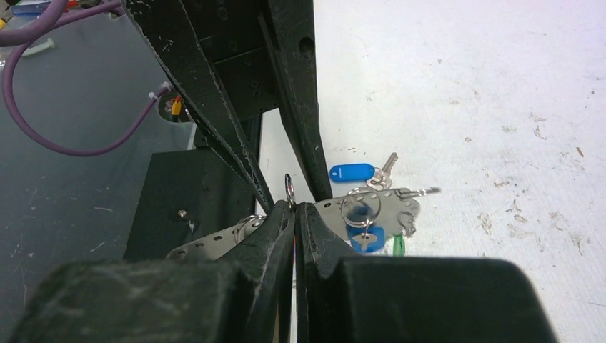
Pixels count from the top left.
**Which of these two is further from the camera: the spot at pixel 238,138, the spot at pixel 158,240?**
The spot at pixel 158,240 is the farther one.

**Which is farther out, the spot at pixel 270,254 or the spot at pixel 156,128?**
The spot at pixel 156,128 is farther.

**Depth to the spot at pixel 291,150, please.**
It's roughly 37.0 centimetres from the lens.

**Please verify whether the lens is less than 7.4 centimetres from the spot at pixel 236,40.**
nope

